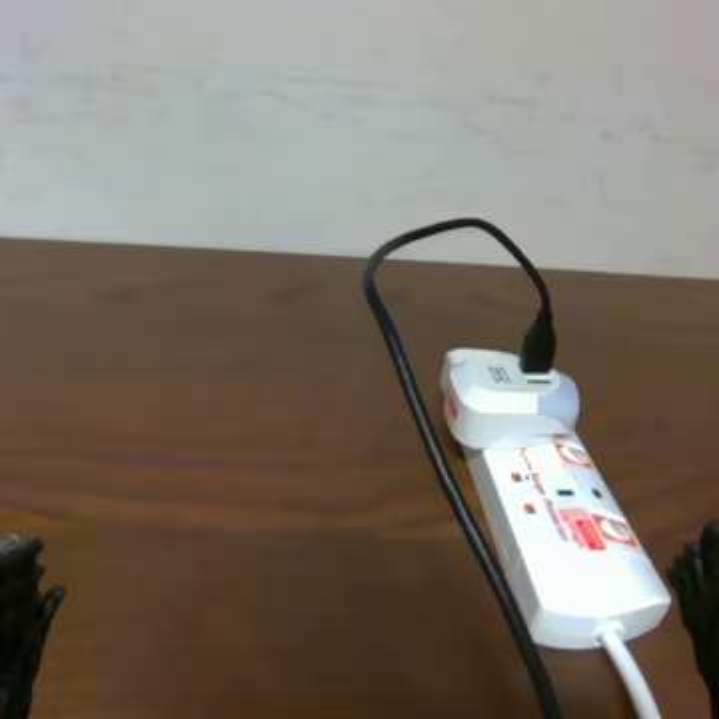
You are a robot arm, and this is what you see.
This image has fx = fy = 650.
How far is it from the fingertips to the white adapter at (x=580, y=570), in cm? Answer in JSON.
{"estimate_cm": 22.0}
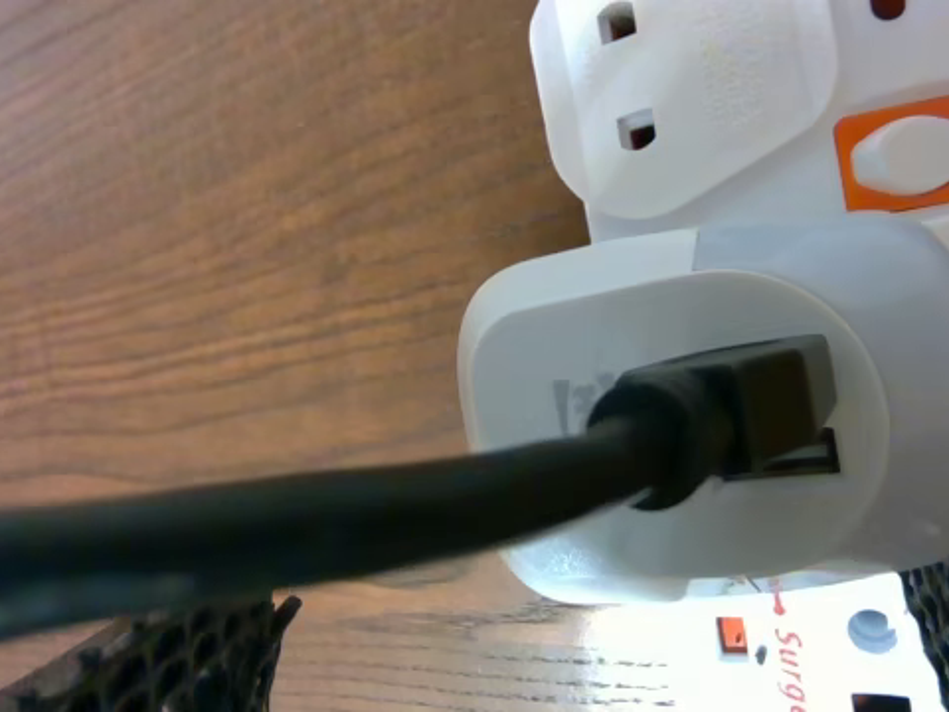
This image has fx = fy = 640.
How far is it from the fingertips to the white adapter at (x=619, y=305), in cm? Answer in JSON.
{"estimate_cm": 4.4}
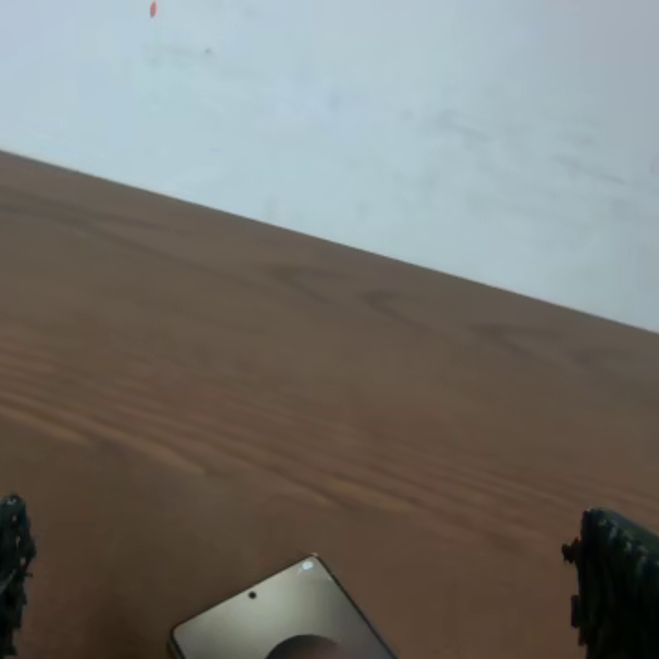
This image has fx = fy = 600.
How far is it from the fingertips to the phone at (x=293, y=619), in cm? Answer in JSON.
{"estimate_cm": 17.9}
